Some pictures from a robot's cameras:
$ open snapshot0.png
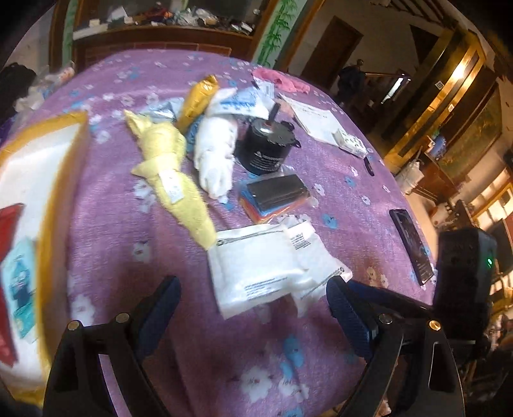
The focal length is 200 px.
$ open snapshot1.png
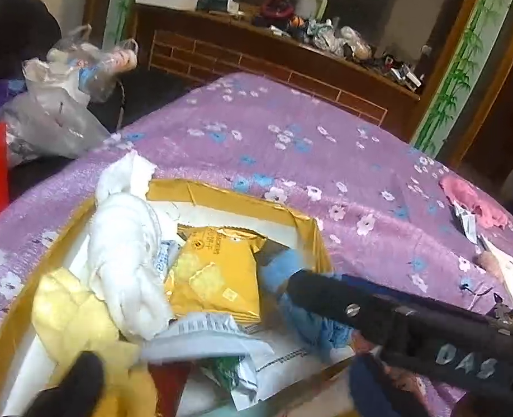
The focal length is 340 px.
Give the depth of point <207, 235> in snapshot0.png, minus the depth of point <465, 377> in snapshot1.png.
8.0 cm.
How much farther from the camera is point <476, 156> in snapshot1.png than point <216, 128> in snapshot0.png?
357.1 cm.
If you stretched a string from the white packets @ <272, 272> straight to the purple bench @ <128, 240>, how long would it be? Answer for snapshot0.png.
12.8 cm.
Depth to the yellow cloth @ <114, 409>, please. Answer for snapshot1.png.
10.0 cm.
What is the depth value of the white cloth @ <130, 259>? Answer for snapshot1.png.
17.1 cm.
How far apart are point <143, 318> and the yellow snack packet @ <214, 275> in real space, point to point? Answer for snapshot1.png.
5.6 cm.
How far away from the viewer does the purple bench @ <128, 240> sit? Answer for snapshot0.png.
14.9 cm.
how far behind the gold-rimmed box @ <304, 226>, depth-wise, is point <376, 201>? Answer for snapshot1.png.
18.3 cm.
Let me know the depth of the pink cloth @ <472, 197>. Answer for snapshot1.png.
63.0 cm.
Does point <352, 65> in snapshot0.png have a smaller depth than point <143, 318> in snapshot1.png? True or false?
False.
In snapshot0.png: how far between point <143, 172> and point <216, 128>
8.8 cm.
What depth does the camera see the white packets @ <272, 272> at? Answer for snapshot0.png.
14.8 cm.
